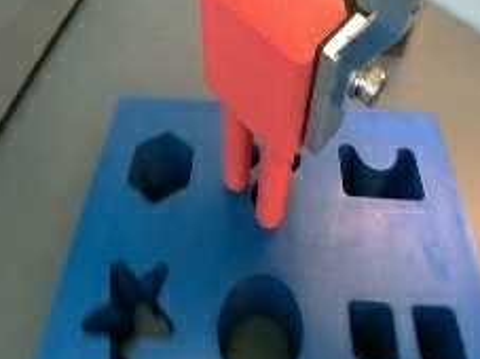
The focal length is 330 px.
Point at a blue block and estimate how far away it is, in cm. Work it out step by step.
Pixel: (379, 288)
Opposite edges: (70, 257), (478, 257)
Apparent span = 478 - 70 = 408 px
Physical span ~ 22.7 cm
Depth = focal length * physical span / apparent span = 330 * 22.7 / 408 = 18.4 cm
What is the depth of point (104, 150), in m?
0.218
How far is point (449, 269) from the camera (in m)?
0.181
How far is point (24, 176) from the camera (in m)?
0.269
